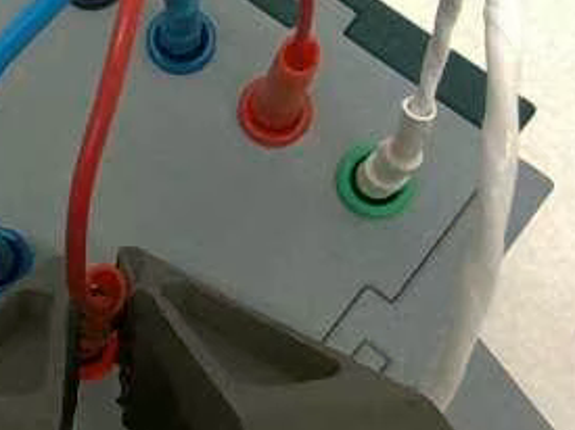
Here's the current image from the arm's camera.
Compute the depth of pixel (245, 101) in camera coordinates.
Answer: 17.2 centimeters.
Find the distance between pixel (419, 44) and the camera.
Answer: 18.2 centimeters.
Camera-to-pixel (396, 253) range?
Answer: 17.4 centimeters.
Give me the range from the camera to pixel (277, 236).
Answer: 17.1 centimeters.
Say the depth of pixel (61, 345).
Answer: 9.8 centimeters.
